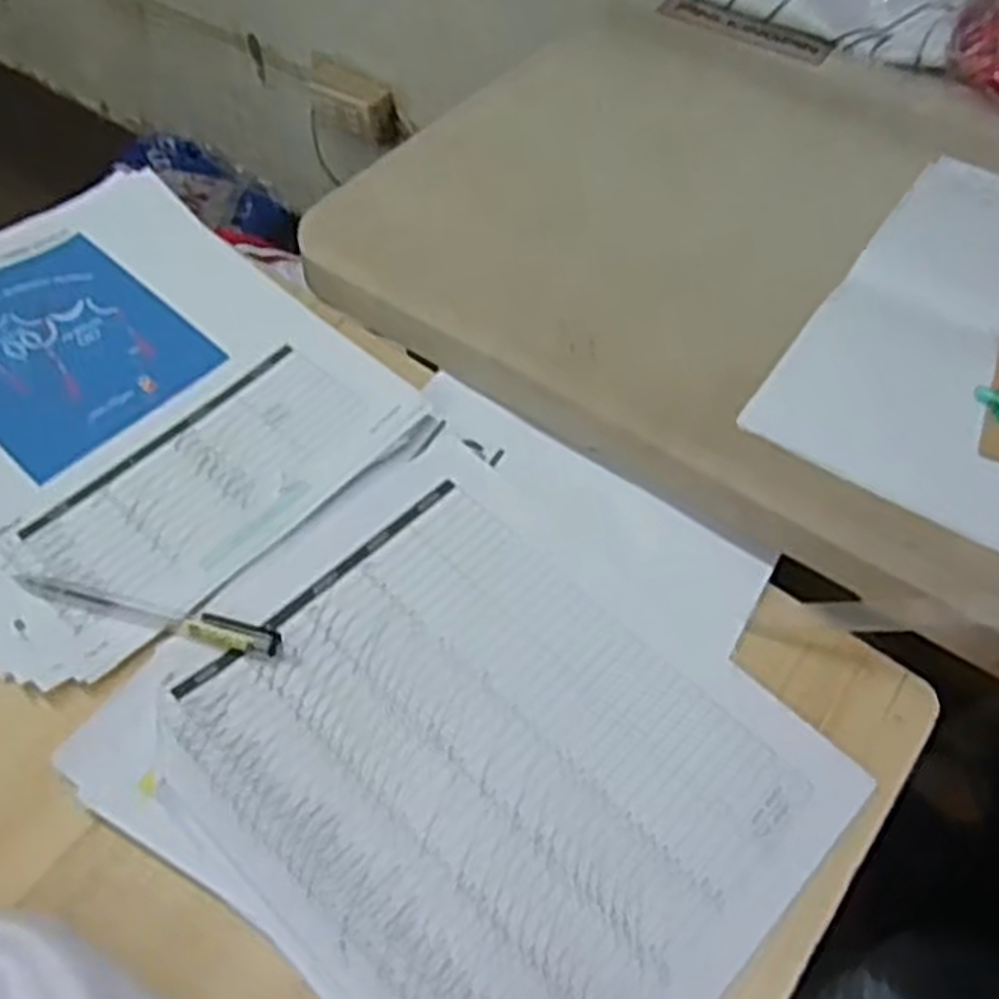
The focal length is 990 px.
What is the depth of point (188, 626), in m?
0.461
